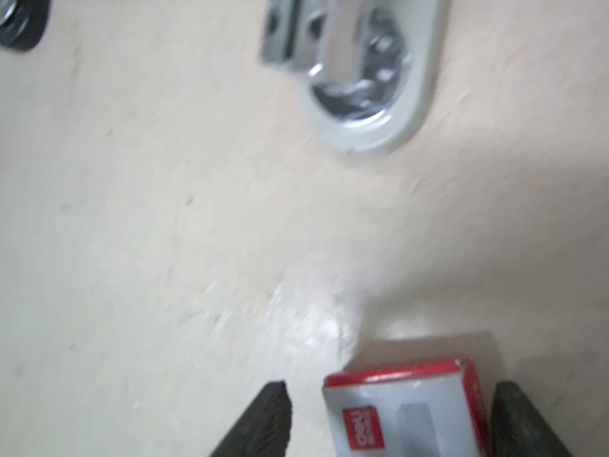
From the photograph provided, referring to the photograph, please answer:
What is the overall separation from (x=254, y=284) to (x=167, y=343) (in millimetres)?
44

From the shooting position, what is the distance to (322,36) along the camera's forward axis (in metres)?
0.08

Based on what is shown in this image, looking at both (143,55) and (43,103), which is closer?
(143,55)

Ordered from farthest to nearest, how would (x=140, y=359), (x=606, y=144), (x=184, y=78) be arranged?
(x=140, y=359), (x=184, y=78), (x=606, y=144)

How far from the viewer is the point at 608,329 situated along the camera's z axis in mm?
80

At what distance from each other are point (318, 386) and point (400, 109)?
8.0 cm

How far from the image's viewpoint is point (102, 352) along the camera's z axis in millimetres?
179

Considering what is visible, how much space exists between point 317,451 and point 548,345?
0.07m

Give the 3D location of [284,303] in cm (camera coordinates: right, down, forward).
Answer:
(-0.5, 2.1, 12.9)

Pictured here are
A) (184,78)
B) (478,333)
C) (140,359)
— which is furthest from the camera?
(140,359)

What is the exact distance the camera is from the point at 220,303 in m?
0.14

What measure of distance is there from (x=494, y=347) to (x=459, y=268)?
0.02 metres

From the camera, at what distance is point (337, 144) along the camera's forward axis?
0.345 feet

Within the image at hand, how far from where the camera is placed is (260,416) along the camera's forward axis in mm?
88

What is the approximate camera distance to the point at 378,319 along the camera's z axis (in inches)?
4.40

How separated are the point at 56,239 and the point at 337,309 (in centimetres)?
13.0

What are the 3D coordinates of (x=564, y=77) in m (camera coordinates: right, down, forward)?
(0.059, -0.032, 0.078)

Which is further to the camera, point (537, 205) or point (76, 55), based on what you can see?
point (76, 55)

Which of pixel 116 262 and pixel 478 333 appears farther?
pixel 116 262

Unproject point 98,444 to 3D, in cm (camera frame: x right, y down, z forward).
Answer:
(-7.7, 7.7, 18.6)

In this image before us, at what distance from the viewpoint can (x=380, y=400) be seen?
99mm

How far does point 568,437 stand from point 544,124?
0.227 feet

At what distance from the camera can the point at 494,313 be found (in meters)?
0.09
